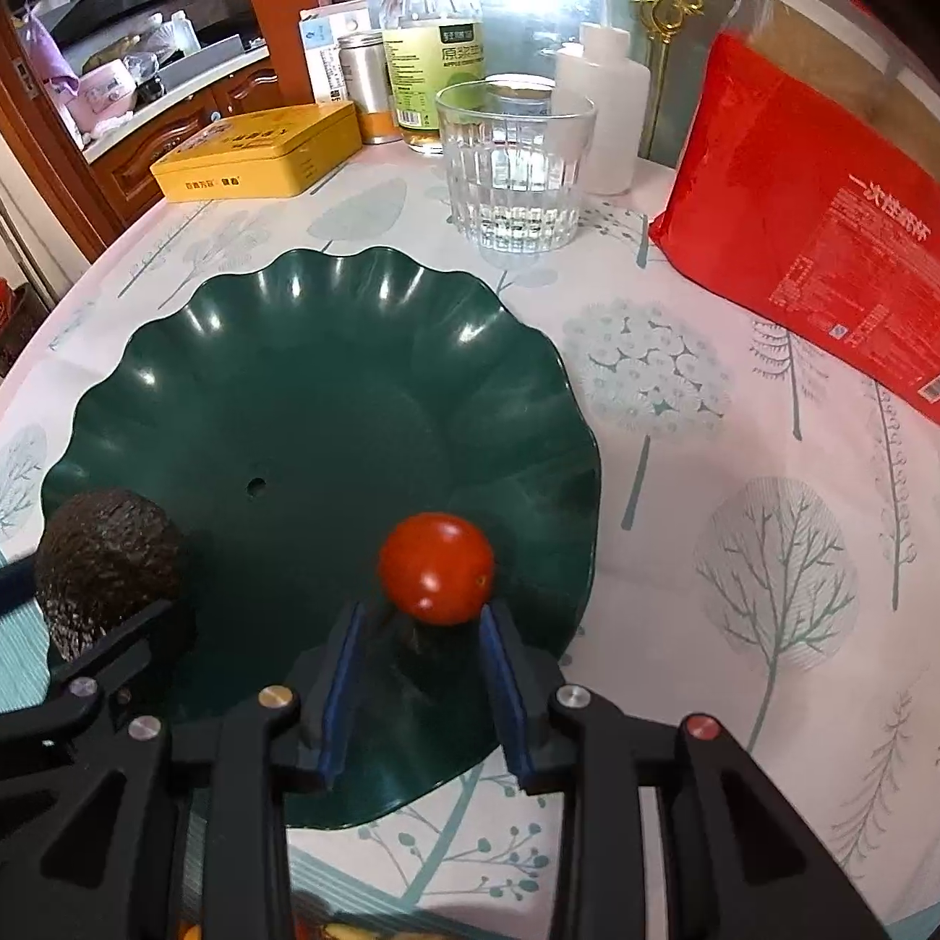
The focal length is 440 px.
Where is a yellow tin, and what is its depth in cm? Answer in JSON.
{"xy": [277, 151], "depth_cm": 23.0}
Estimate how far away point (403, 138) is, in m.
0.274
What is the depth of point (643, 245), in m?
0.211
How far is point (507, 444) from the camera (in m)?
0.154
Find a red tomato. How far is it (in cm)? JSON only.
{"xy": [434, 569], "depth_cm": 12.3}
